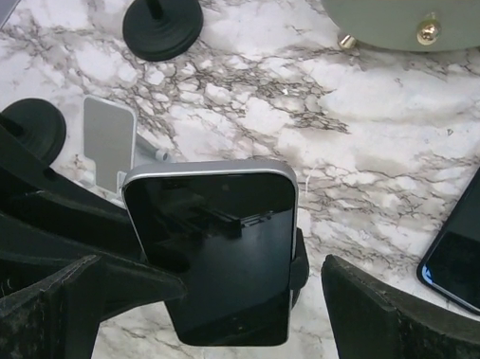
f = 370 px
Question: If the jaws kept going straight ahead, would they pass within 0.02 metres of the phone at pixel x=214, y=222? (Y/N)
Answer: Y

